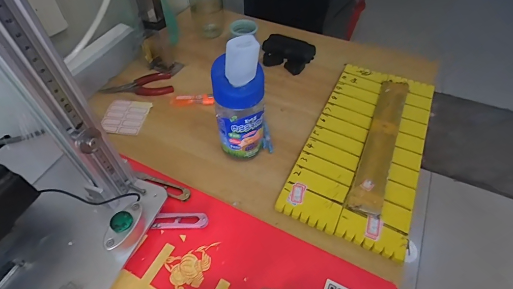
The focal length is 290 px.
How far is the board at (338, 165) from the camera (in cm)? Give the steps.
Edges: (408, 78), (343, 239)
Real size across the line of sight ≈ 26.9 cm
Apparent size = √((408 - 343)² + (239 - 78)²) = 174 px
Distance from the camera = focal length × real size / apparent size = 290 × 26.9 / 174 = 44.8 cm
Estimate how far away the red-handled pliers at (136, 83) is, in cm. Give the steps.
Edges: (98, 92), (171, 85)
Real size across the line of sight ≈ 13.5 cm
Apparent size = √((171 - 98)² + (92 - 85)²) = 73 px
Distance from the camera = focal length × real size / apparent size = 290 × 13.5 / 73 = 53.6 cm
